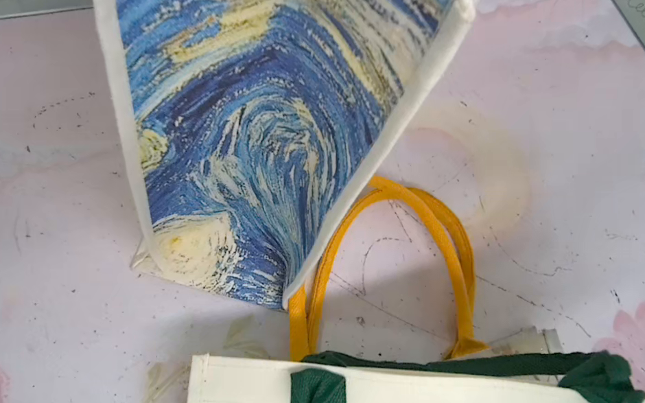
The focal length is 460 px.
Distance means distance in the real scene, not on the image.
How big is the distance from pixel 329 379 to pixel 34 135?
330mm

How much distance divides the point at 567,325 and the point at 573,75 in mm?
304

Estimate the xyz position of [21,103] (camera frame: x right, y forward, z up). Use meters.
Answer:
(-0.272, 0.409, 0.083)

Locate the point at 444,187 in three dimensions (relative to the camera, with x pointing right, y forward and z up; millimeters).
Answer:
(124, 486, 13)

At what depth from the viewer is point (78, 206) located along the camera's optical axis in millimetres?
386

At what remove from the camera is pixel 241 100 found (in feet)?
0.808

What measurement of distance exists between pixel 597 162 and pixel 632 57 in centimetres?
18.7

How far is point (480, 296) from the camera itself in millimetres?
445

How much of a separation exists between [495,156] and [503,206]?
0.187ft

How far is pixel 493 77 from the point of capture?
564mm

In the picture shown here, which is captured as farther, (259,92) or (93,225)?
(93,225)

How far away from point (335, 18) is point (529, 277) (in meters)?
0.369

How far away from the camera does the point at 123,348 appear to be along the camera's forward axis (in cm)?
35.1

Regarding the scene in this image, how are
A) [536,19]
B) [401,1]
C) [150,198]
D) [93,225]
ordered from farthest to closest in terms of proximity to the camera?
[536,19], [93,225], [150,198], [401,1]

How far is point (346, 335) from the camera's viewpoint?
39.8cm

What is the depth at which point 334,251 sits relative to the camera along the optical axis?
417 millimetres

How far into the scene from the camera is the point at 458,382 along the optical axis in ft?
0.875

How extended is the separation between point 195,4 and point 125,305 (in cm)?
25.8

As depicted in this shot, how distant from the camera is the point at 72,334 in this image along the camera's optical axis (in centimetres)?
34.5

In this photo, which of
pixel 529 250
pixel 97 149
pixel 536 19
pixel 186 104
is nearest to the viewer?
pixel 186 104

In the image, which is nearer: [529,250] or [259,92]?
[259,92]

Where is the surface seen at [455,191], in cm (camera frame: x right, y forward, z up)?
(13.6, 48.7, 0.9)

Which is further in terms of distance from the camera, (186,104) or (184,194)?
(184,194)
